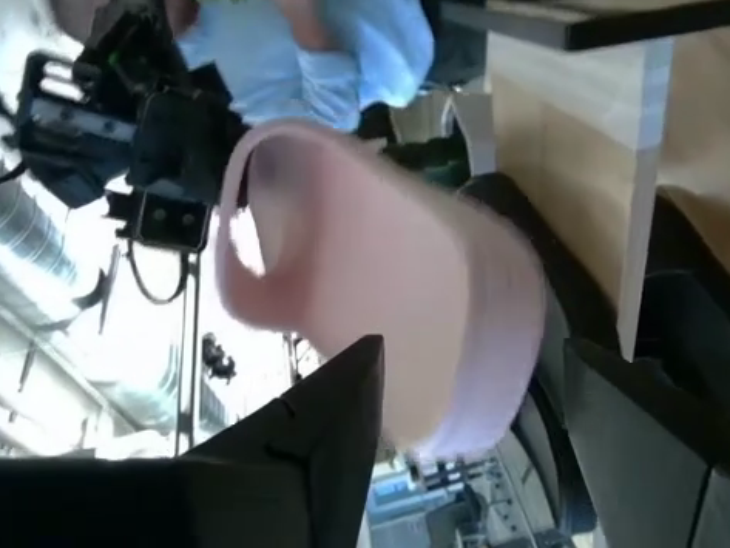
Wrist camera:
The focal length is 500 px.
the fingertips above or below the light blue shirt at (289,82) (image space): below
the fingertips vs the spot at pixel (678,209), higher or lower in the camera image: lower
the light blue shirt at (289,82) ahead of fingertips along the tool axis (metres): 0.249
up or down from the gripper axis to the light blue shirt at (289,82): up
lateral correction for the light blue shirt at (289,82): left
